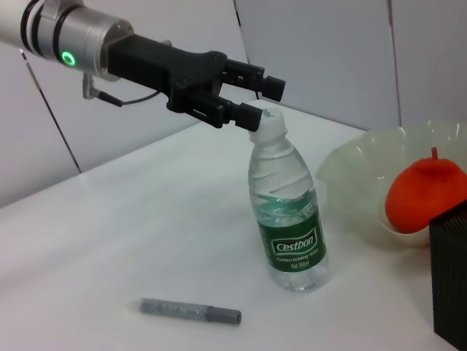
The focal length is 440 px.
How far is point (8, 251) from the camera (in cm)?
64.5
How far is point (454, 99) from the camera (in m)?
0.540
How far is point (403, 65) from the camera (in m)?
0.586
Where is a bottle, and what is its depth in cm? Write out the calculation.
Location: (282, 194)
Opposite edges: (252, 207), (315, 193)
Size in pixels = √((315 - 252)² + (207 - 193)²) = 65 px
Physical size ≈ 5.9 cm
Depth = focal length · physical size / size in pixels = 440 · 5.9 / 65 = 39.9 cm
